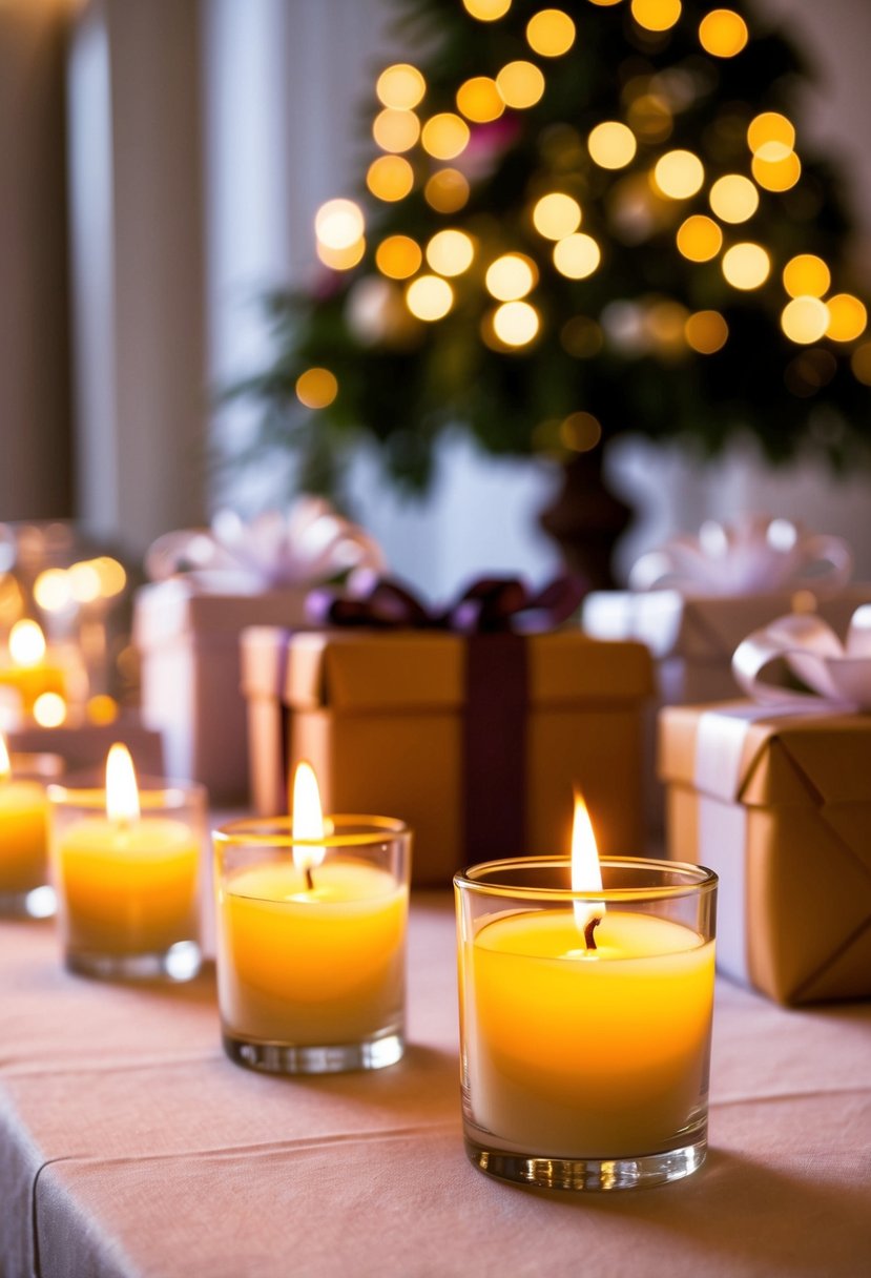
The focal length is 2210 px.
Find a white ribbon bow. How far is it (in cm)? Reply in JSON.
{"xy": [266, 549], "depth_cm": 108.5}
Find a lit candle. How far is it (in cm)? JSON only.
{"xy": [582, 1011], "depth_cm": 58.2}
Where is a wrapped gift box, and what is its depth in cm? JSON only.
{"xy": [454, 734], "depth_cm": 88.0}
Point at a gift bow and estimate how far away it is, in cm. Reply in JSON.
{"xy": [456, 615], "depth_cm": 90.2}
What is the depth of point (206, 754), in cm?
104.5
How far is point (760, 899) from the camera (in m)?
0.719
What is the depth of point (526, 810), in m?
0.889
